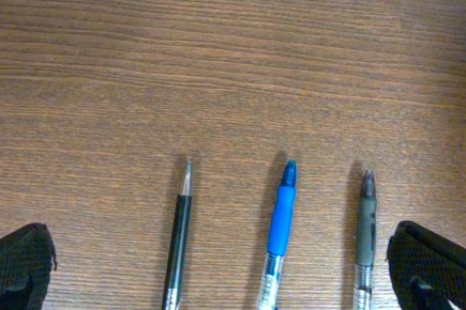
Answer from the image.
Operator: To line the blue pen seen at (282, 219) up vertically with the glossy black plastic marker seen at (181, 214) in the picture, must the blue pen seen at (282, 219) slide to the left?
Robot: Yes
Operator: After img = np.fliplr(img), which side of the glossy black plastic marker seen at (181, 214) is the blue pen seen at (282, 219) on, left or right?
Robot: Left
